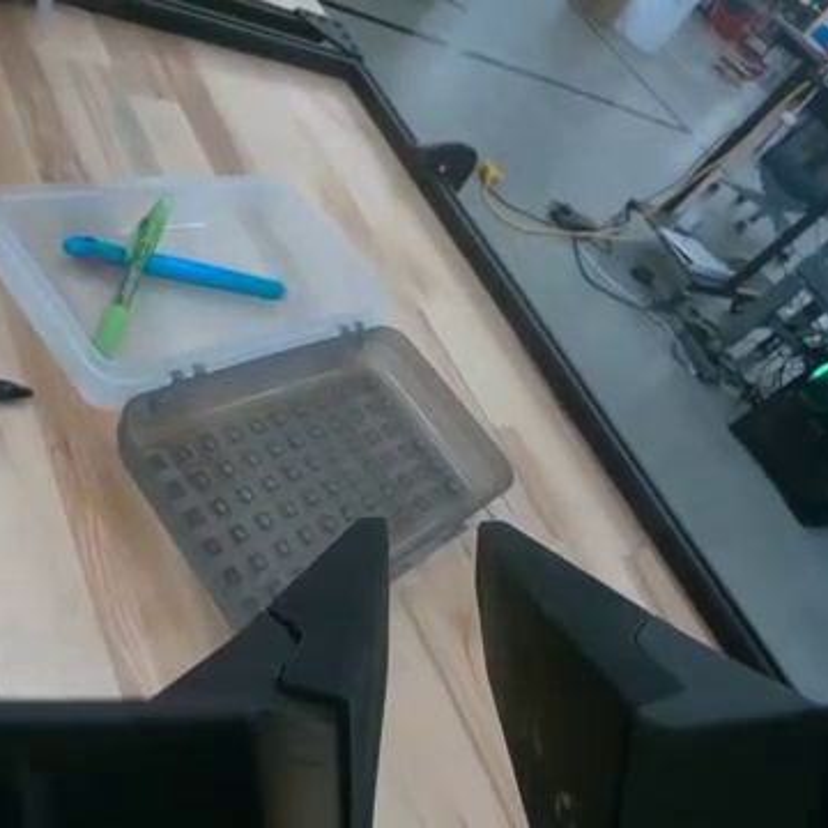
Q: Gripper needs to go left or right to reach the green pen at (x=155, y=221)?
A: left
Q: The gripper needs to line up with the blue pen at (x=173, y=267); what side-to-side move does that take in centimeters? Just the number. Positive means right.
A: -12.5
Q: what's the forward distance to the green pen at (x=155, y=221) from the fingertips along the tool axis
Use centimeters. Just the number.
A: 35.7
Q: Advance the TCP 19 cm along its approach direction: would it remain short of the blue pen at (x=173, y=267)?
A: Yes
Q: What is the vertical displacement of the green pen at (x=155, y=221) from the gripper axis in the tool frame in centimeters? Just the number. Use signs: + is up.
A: +1.0
